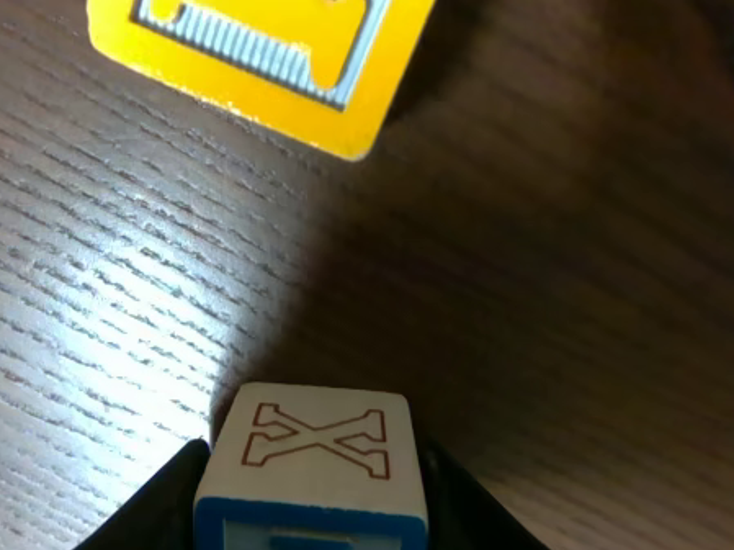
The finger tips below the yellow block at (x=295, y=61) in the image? yes
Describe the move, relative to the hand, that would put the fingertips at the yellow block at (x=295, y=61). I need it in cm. left: 0.0; up: 7.0; back: 1.7
